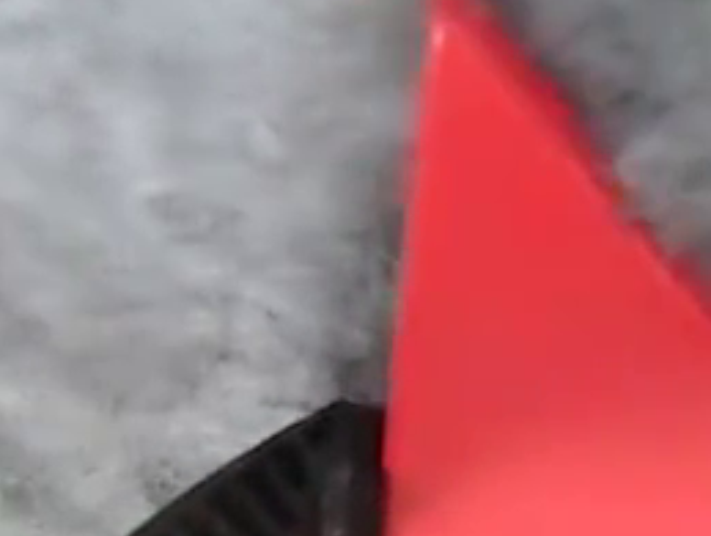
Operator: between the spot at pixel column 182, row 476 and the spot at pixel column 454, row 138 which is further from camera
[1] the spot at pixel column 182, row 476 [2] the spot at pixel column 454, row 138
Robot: 1
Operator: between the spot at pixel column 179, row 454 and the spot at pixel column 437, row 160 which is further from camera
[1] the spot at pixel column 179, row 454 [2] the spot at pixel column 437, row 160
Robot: 1
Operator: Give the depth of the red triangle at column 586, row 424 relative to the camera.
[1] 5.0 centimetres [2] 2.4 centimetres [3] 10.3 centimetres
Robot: 3
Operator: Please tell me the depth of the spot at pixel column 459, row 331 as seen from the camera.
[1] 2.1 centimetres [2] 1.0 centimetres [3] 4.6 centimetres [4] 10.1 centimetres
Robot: 4
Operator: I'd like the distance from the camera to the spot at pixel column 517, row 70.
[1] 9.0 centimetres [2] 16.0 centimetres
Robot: 1
